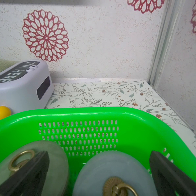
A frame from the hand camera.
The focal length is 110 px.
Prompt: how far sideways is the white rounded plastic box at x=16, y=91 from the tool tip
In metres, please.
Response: Seen from the wrist camera, the white rounded plastic box at x=16, y=91 is offset from the fingertips by 0.181 metres to the left.

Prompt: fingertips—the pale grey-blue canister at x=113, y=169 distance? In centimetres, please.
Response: The gap between the jaw tips and the pale grey-blue canister at x=113, y=169 is about 2.8 centimetres.

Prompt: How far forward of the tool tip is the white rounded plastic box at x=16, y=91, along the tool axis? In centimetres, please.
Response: The gripper's remaining advance to be level with the white rounded plastic box at x=16, y=91 is 15.3 centimetres.

